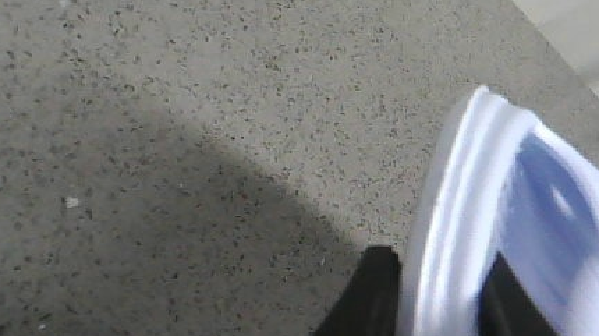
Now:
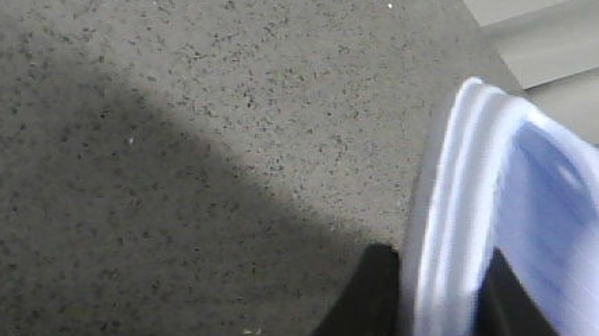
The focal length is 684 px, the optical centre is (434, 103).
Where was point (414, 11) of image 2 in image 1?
[553, 116]
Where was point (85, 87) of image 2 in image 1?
[286, 215]
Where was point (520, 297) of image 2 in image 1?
on the gripper
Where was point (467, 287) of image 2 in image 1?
moved
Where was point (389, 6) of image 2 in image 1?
hidden
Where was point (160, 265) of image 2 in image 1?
out of view
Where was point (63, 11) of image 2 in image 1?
[268, 153]
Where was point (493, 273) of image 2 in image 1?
on the gripper
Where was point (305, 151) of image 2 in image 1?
hidden
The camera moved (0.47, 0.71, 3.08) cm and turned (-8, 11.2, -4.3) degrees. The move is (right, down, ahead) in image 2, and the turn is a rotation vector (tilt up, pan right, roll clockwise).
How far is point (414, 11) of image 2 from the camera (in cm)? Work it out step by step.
Same point in image 1: (553, 116)
Lens distortion: small
Corrected for the turn = (553, 116) rotated by (8, -11.2, 4.3) degrees = (421, 24)
Parallax in y = 24 − 11 = 13 px
Pixels from centre = 24 − 103 = -79 px
Depth = (focal length × move down − pixels from centre × move ahead) ÷ parallax = (684 × 0.71 − (-79) × 3.08) ÷ 13 = (485.64 − (-243.32)) ÷ 13 = 728.96 ÷ 13 = 56.1 cm
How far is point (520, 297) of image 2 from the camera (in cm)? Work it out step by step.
Same point in image 1: it moves with the camera, so can't triangulate
Estimated depth ≈ 9.5 cm
